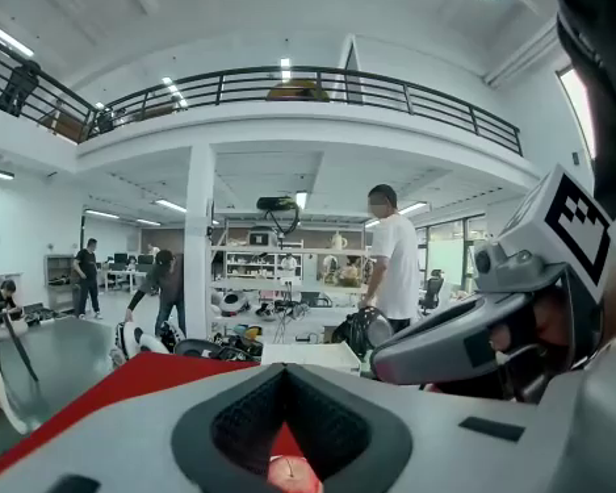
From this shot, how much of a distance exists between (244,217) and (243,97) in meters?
1.663

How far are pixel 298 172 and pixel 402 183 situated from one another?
6.697 feet

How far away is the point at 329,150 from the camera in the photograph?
2.324m

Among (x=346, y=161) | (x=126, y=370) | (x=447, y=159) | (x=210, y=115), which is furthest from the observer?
(x=346, y=161)

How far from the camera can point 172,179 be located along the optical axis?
333.5 cm

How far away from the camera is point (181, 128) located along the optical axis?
200.2 centimetres

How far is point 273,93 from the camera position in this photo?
234.3 centimetres

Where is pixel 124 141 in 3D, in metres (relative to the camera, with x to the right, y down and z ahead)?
(-2.474, -1.557, 1.928)

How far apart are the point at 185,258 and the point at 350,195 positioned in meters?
3.755

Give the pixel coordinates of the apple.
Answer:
(290,475)

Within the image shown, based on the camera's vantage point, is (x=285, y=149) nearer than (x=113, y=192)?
Yes

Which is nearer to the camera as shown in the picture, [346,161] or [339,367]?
[339,367]

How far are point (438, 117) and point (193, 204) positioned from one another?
358.0cm

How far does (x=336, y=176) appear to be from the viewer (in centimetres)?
358.0

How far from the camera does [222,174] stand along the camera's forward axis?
3.489 meters

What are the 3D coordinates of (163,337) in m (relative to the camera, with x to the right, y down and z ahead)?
(-1.384, 0.863, 1.489)

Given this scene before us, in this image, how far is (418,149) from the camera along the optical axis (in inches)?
86.86

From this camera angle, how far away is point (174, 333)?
1.497 meters
